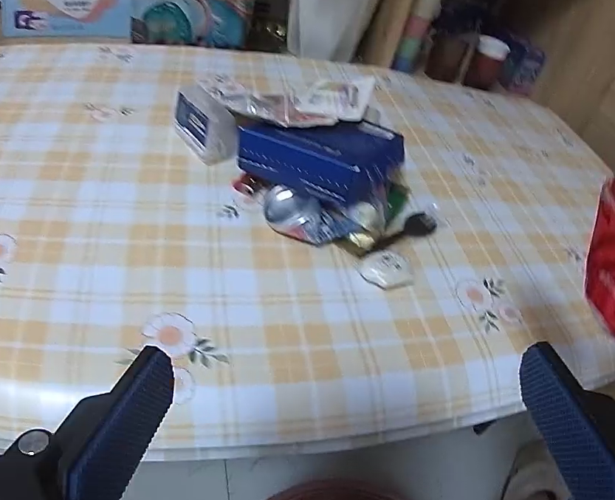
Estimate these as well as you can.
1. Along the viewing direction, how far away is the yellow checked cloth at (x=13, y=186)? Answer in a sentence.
The range from the camera to the yellow checked cloth at (x=13, y=186) is 36.7 cm.
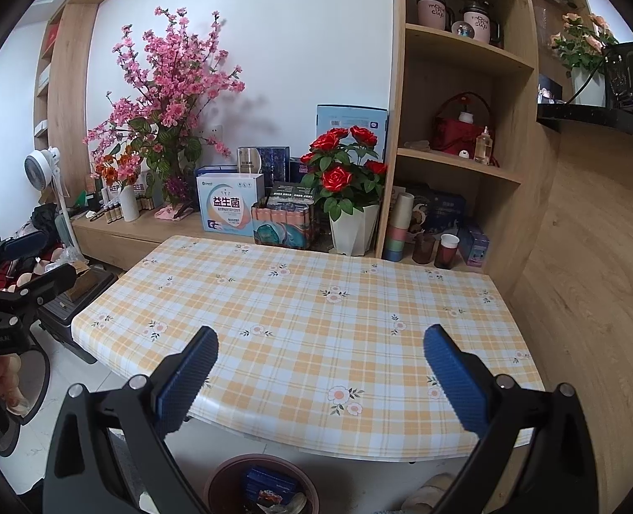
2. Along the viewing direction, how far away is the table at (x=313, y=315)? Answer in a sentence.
The range from the camera to the table at (x=313, y=315) is 58.1 cm.
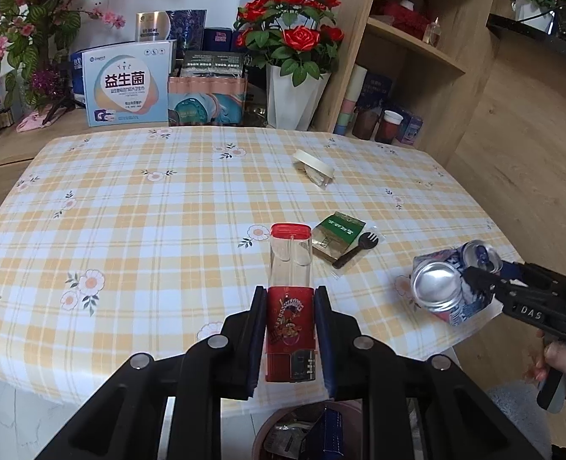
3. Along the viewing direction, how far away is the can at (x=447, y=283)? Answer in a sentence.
The range from the camera to the can at (x=447, y=283) is 20.6 cm.
